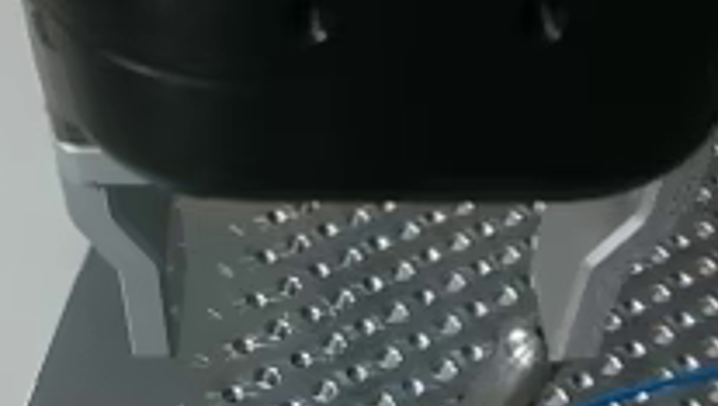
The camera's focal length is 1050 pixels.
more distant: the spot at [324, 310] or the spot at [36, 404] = The spot at [324, 310]
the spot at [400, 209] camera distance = 413 mm
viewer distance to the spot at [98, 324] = 348 mm
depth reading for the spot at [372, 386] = 357 mm
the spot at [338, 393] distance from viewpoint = 352 mm
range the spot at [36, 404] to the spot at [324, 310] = 105 mm
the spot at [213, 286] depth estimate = 370 mm
